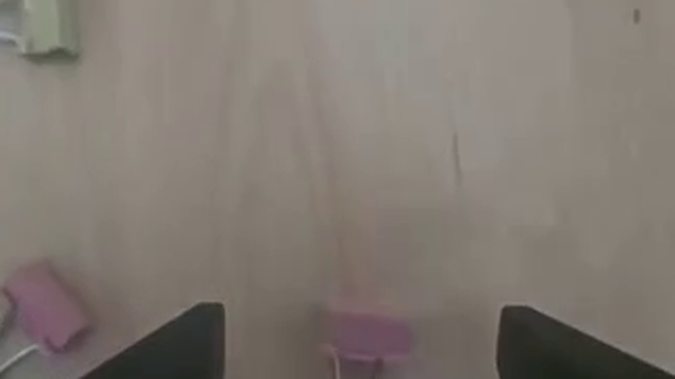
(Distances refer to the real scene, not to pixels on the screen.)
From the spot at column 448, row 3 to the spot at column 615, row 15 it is 3.0 cm.
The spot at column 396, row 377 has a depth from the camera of 12.0 cm.
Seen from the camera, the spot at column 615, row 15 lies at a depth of 12.5 cm.
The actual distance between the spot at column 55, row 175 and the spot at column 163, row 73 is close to 2.7 cm.
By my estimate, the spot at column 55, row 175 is 11.9 cm from the camera.
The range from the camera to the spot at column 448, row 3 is 12.4 cm.
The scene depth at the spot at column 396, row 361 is 12.1 cm.
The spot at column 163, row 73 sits 12.1 cm from the camera.
